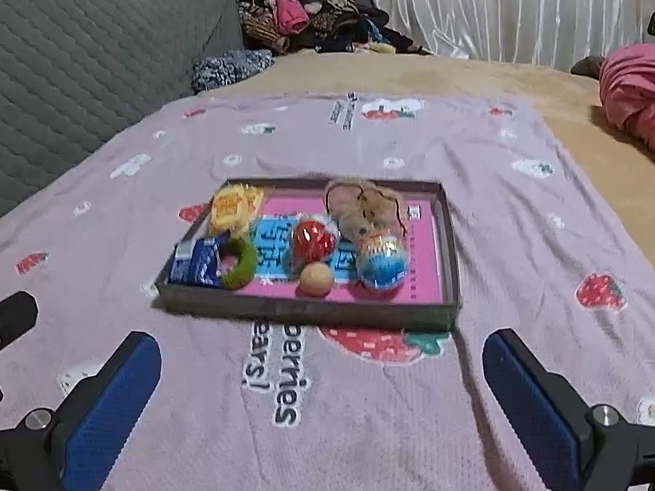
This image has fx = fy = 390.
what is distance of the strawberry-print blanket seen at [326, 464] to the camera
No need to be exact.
about 23 cm
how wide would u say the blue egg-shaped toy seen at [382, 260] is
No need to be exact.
about 5 cm
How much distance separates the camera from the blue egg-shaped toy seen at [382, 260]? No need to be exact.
about 36 cm
